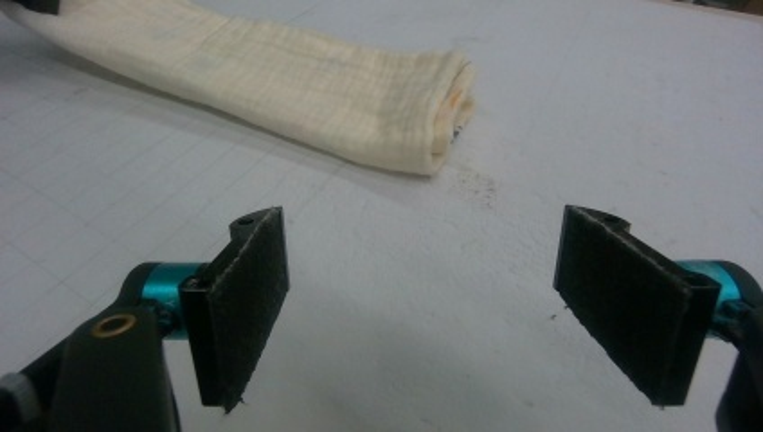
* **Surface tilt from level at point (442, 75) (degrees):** 24
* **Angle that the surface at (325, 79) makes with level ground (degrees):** 8
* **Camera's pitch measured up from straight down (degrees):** 41
